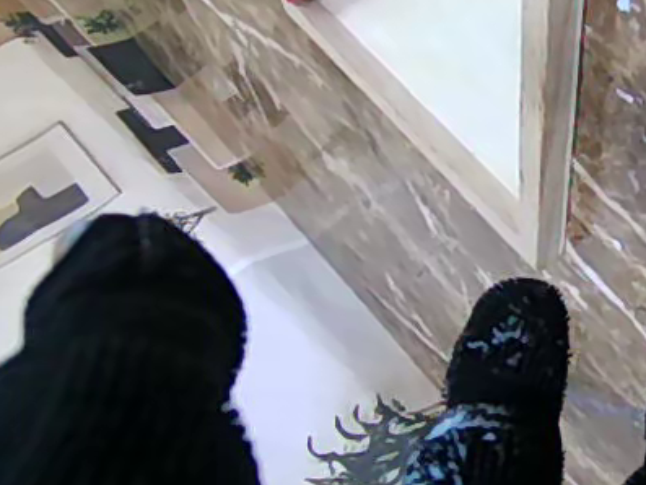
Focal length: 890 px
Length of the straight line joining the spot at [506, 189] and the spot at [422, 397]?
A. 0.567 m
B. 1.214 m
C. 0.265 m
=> C
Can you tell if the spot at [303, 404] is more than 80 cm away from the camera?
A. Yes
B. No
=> B
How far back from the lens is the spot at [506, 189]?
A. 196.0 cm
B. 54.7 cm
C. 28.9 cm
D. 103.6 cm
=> C
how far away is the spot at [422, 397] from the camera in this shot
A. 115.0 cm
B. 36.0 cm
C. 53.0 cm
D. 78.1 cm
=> C
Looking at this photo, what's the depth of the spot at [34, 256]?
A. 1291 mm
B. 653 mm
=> B
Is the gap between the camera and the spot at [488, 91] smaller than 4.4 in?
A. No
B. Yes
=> A
